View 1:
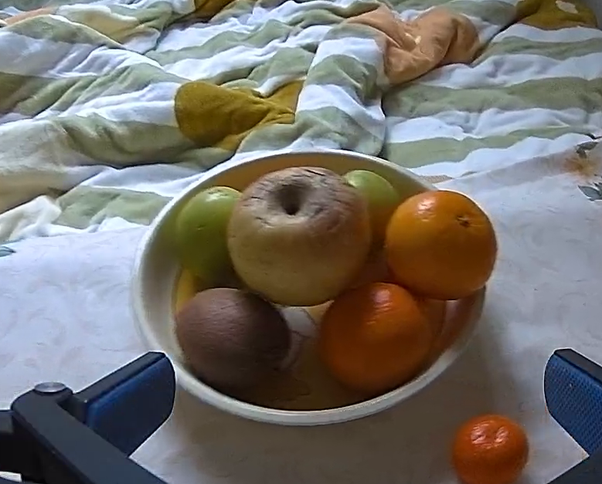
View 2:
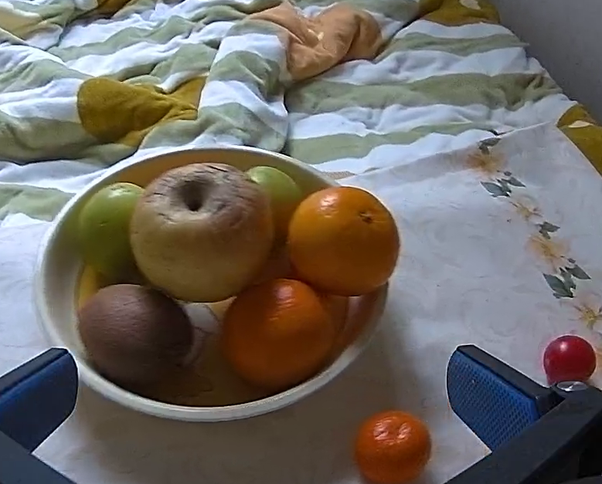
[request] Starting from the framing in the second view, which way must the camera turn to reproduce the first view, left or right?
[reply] left
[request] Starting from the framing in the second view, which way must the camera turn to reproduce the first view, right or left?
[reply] left
